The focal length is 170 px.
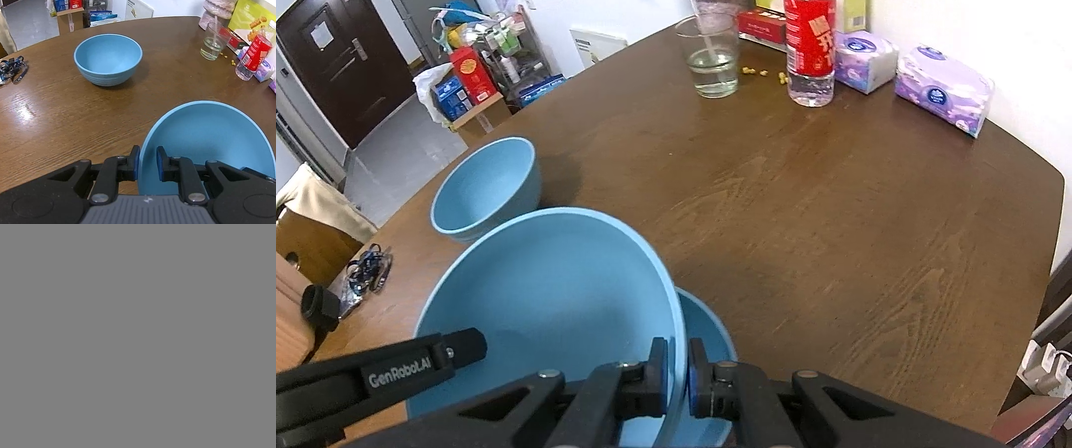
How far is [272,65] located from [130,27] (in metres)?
0.55

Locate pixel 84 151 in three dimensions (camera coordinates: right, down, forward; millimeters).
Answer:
(-97, 72, 284)

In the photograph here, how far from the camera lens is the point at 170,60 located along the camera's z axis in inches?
17.81

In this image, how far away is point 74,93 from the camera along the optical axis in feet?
1.15

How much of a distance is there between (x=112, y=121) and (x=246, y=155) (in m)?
0.25

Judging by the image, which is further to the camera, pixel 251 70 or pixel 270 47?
pixel 251 70

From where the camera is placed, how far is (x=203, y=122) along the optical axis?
0.18 metres

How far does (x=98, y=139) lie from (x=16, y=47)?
1.948 feet

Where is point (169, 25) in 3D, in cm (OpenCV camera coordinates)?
(12.1, -35.0, 58.9)

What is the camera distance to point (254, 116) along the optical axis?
375 millimetres

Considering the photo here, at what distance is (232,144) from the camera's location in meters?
0.17

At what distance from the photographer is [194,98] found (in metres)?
0.38

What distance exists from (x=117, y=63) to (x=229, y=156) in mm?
332

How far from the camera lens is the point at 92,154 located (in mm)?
283

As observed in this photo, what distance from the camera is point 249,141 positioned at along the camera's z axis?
0.16 metres

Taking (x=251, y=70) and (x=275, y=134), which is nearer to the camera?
(x=275, y=134)

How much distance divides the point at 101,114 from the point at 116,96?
0.181 feet

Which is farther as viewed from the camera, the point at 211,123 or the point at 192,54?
the point at 192,54

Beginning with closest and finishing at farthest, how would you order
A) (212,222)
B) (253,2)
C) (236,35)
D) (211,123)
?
(212,222)
(211,123)
(253,2)
(236,35)

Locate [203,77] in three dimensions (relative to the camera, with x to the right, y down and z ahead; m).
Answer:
(0.183, -0.097, 0.431)

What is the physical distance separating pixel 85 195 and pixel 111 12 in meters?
2.00

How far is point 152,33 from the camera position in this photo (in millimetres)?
528

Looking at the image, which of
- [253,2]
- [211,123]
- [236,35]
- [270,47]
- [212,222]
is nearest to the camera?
[212,222]
